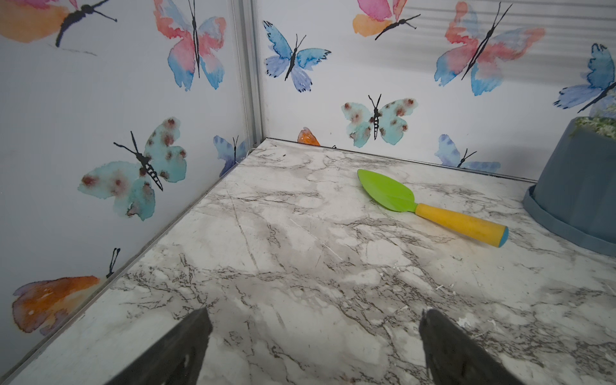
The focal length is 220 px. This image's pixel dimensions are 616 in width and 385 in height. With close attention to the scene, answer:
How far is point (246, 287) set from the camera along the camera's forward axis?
0.724ft

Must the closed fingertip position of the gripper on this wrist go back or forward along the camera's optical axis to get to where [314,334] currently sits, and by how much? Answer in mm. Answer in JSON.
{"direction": "forward", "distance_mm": 95}

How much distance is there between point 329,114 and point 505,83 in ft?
1.05

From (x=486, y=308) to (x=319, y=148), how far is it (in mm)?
365

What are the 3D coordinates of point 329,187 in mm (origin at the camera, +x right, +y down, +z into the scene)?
(32, -13, 363)

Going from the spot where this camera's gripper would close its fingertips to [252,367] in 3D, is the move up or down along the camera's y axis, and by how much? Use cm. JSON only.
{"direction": "down", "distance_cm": 7.6}

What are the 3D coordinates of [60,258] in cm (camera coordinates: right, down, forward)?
(-26.6, 6.2, 22.9)

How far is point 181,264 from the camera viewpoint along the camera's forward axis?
238 mm

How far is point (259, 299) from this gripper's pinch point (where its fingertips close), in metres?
0.14

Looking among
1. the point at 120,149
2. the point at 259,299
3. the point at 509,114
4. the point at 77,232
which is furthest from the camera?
the point at 509,114

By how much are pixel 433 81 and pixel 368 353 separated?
0.44 metres

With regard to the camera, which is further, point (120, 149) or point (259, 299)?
point (120, 149)

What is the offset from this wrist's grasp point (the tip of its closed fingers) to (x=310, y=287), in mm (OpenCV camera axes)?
(-1, 38, 129)

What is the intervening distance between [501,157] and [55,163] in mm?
681

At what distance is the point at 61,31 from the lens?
20.1cm

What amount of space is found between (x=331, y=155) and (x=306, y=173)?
0.282 ft

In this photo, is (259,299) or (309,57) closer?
(259,299)

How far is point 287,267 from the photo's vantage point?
241mm

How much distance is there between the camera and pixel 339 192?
35.4cm

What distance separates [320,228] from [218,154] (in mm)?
281

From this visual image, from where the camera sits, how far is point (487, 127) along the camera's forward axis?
1.376 feet

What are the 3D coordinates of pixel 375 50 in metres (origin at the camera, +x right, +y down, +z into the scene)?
(0.122, -0.255, 0.405)

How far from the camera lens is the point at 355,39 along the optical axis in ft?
1.33

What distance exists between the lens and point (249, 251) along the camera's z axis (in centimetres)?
25.5

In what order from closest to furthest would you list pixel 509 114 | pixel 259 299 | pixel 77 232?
pixel 259 299 < pixel 77 232 < pixel 509 114

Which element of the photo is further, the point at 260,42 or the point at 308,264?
the point at 260,42

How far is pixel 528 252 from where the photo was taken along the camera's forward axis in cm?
27.5
